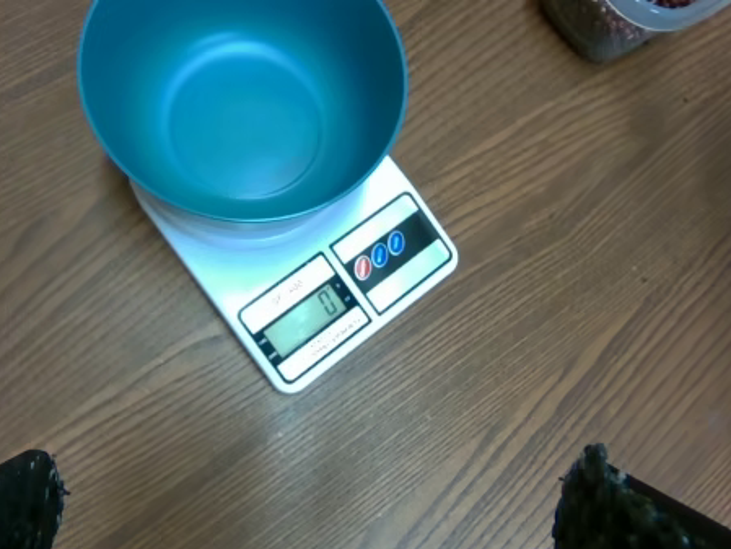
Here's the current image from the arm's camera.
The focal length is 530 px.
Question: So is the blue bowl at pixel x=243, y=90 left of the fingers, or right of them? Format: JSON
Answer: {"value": "left"}

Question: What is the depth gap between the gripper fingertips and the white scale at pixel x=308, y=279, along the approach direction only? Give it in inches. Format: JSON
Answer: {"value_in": 9.1}

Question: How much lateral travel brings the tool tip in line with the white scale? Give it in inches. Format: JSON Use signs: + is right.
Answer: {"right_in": -0.3}

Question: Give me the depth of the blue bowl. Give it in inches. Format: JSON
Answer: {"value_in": 12.9}

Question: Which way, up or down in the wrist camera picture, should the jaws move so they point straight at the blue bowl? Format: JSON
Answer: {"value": "up"}

